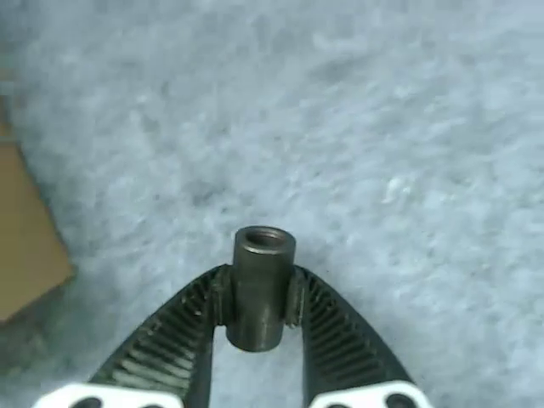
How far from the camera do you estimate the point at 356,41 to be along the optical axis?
12.1 centimetres

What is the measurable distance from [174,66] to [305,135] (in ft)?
0.161

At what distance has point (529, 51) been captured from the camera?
0.118m

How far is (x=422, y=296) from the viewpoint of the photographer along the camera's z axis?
13.6 centimetres

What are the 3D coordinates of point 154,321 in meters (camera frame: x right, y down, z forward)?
(-0.031, 0.029, 0.094)

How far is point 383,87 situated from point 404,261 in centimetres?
5.9

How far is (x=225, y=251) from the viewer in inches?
5.50

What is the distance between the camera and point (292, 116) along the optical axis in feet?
0.418

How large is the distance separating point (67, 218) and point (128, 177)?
0.029 meters

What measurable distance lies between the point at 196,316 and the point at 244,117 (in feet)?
0.217

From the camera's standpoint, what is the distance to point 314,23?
12.1cm

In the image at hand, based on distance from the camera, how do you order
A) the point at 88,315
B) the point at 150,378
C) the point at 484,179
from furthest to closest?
the point at 88,315 > the point at 484,179 > the point at 150,378

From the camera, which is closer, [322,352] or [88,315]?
[322,352]

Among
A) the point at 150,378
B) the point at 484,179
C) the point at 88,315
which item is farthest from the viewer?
the point at 88,315

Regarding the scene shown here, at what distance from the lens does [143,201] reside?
0.139 metres

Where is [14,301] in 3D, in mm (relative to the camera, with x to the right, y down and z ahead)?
(-81, 29, 116)

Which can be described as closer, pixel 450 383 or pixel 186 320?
pixel 186 320

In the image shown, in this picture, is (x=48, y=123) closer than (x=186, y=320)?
No

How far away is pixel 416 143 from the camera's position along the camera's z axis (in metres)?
0.126

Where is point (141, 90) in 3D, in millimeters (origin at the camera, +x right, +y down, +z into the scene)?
(-47, -39, 130)

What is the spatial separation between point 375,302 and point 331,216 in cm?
3.5

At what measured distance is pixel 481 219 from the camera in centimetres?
12.9

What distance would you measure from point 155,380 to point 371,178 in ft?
0.289
